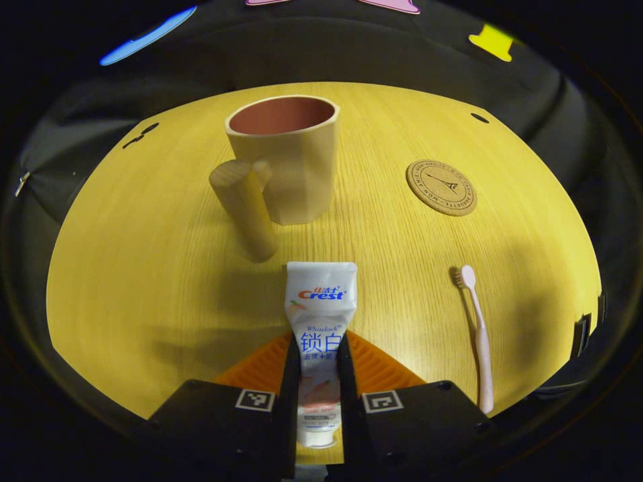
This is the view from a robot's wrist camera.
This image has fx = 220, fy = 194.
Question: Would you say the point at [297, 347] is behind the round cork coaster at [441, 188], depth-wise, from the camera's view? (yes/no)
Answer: no

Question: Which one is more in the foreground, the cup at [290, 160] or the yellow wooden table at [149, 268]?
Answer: the cup

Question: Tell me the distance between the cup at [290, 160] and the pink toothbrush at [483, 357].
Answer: 0.235 m

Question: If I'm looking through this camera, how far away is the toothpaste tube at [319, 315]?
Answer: 0.125 m

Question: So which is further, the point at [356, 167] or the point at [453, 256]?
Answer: the point at [356, 167]

